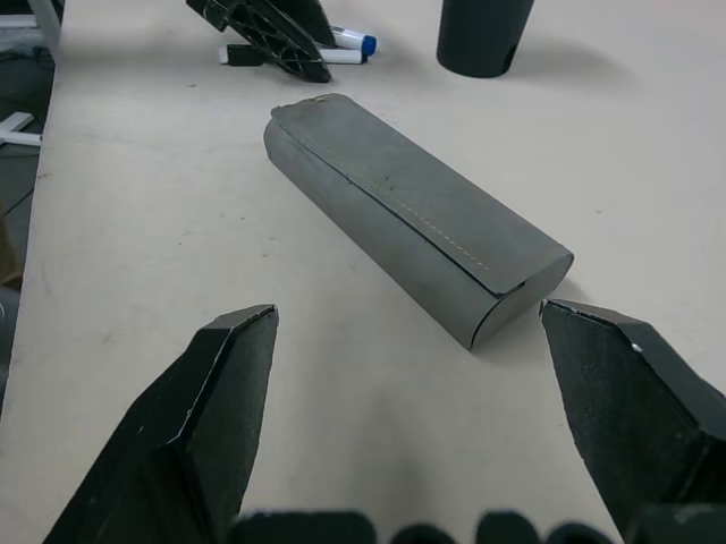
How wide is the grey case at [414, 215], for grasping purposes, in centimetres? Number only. 5.1
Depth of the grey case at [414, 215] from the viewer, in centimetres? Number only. 16.5
